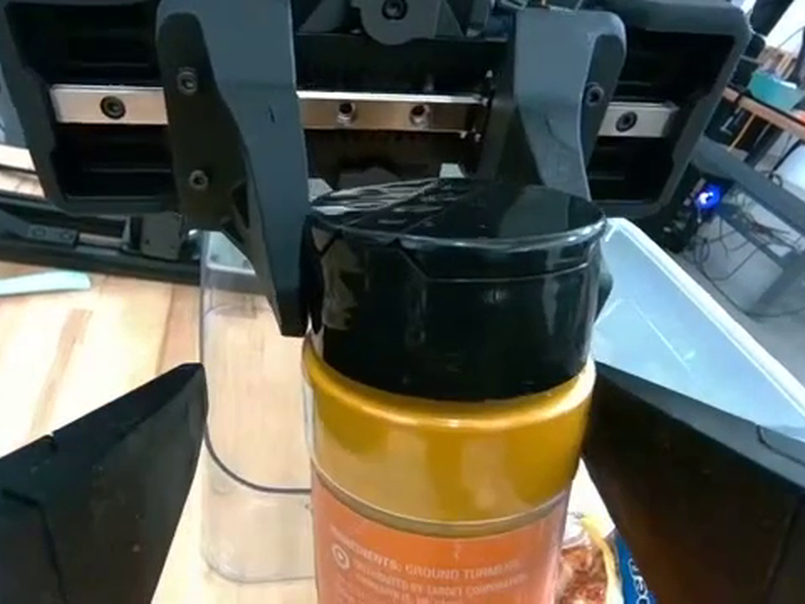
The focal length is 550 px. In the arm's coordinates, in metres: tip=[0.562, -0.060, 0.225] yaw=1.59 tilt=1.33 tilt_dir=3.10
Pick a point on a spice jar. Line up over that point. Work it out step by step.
Spice jar: pixel (451, 386)
Where the gripper would land: (400, 390)
Error right in the image: about -0.004 m
Error up in the image: about -0.027 m
Image right, in the arm's axes = (cos(yaw), sin(yaw)) = (cos(1.59), sin(1.59)) = (-0.019, 1.000)
Image up, in the arm's axes = (-sin(yaw), cos(yaw)) = (-1.000, -0.019)
Move = error right * image right + error up * image up = -0.004 * (-0.019, 1.000) + (-0.027) * (-1.000, -0.019) = (0.027, -0.003) m
New position = tip + move = (0.562, -0.060) + (0.027, -0.003) = (0.589, -0.063) m
Length of the move = sqrt(0.027^2 + (-0.003)^2) = 0.027 m
Lined up to begin with (within 0.02 m)? 0.027 >= 0.02, so no
